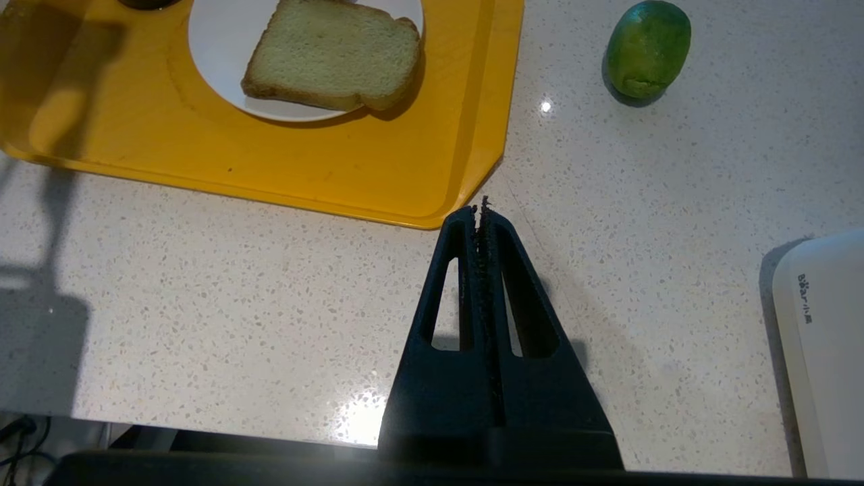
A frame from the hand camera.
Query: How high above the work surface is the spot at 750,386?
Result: About 0.000 m.
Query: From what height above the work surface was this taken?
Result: About 0.328 m.
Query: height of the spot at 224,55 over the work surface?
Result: About 0.026 m.
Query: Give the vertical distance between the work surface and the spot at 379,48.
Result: About 0.034 m.
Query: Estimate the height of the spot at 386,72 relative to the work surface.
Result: About 0.034 m.
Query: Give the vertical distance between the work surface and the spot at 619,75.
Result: About 0.026 m.
